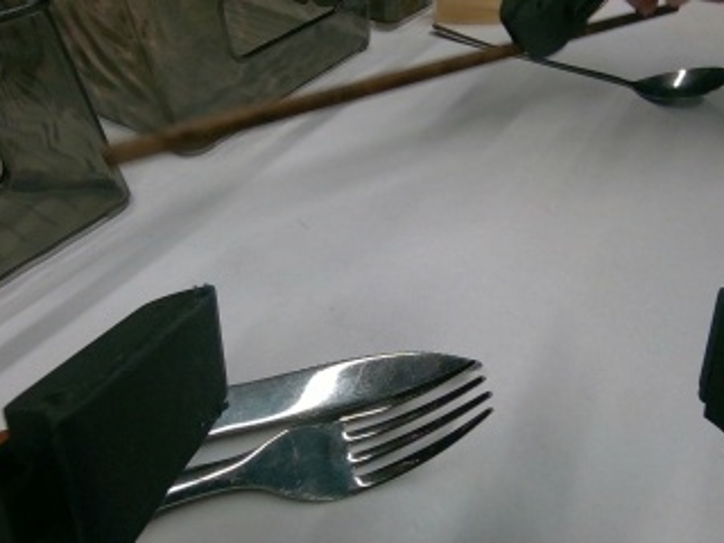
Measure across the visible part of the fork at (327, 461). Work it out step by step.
Real size ≈ 2.1 cm
Edges: (317, 423), (337, 497)
Apparent size = sqrt((337 - 317)^2 + (497 - 423)^2) = 77 px
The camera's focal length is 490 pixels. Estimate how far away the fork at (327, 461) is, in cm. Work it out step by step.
Depth = focal length * real size / apparent size = 490 * 2.1 / 77 = 13.4 cm
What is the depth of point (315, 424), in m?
0.141
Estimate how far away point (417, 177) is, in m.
0.224
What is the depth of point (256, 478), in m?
0.129
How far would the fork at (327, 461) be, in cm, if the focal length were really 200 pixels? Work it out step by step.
Depth = focal length * real size / apparent size = 200 * 2.1 / 77 = 5.5 cm
